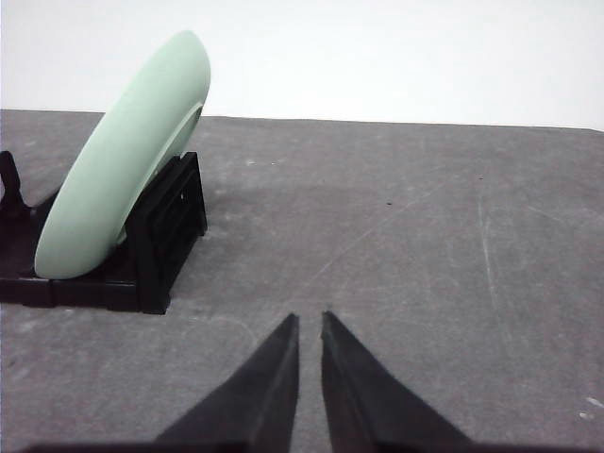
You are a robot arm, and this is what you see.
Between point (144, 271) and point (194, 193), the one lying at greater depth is point (194, 193).
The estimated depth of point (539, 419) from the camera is 238mm.
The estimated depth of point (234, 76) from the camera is 676mm.
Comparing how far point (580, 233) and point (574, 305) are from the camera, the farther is point (580, 233).
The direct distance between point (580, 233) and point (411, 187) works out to 170mm.
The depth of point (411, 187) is 489mm.
